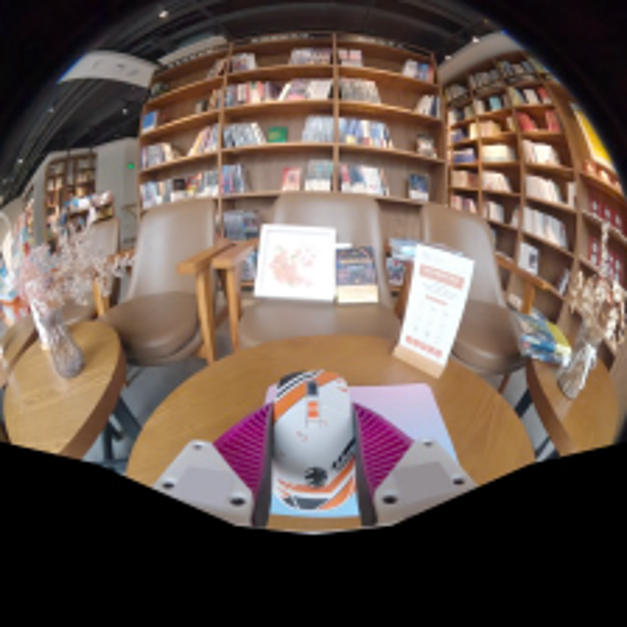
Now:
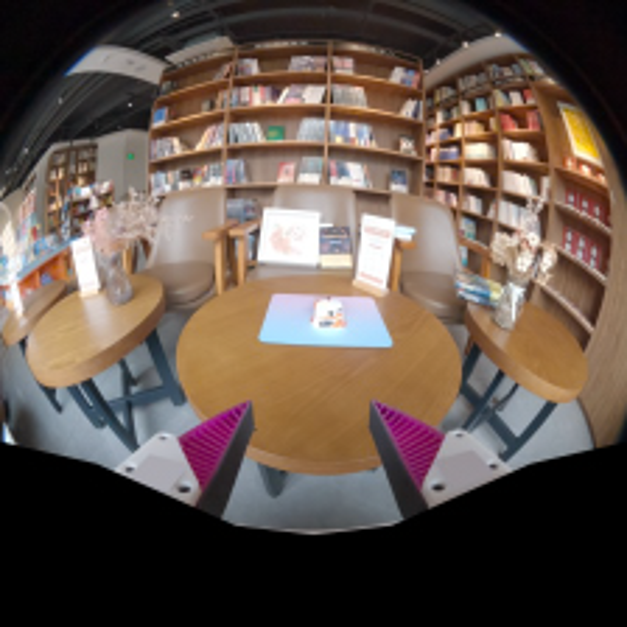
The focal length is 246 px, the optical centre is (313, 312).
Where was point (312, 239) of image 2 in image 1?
[325, 264]
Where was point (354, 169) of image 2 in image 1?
[369, 174]
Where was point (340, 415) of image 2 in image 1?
out of view
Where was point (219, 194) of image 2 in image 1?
[207, 209]
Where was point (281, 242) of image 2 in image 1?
[285, 269]
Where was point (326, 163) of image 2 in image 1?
[336, 167]
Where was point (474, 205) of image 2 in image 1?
[495, 212]
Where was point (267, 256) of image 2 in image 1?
[267, 288]
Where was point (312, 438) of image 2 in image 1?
out of view
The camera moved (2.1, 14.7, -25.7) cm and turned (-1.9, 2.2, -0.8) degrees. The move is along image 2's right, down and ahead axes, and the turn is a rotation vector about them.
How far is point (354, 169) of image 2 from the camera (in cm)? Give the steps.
In image 1: (369, 174)
Lens distortion: too large to triangulate
Depth ≈ 179.6 cm
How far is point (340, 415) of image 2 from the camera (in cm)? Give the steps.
In image 1: out of view, so can't triangulate
Depth ≈ 31.6 cm
